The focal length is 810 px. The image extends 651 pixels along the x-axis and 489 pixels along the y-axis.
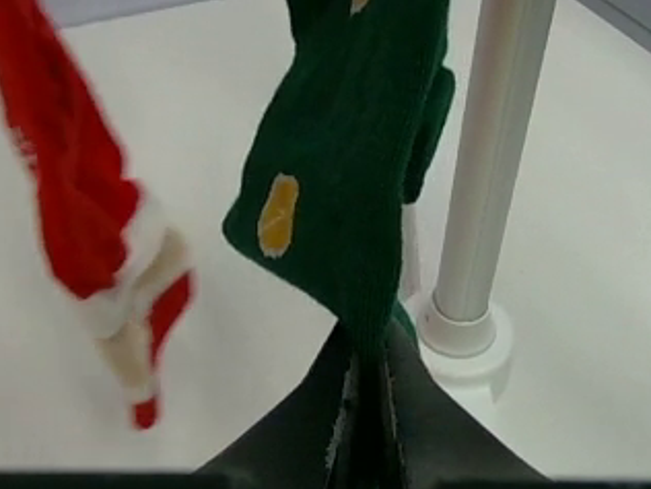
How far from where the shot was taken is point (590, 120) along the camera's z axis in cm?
53.7

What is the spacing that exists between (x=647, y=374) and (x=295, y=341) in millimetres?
172

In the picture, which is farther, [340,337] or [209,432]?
[209,432]

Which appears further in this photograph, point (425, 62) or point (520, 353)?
point (520, 353)

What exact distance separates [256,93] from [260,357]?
0.216m

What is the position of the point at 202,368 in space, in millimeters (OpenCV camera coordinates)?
(-56, 57, 378)

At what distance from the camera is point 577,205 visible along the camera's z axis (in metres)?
0.472

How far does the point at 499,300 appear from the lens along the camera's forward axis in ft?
1.363

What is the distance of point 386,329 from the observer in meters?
0.128

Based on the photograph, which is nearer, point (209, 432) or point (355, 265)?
point (355, 265)

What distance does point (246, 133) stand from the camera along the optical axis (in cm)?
50.5

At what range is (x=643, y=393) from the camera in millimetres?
377

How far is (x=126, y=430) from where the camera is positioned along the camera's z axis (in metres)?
0.354

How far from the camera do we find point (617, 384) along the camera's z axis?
1.244 ft

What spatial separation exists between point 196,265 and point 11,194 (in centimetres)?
11.8

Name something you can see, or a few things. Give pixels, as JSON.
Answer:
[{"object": "red sock", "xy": [36, 120]}, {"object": "dark green sock", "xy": [353, 58]}]

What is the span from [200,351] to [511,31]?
212 millimetres

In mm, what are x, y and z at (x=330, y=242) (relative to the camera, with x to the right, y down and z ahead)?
(1, 0, 136)
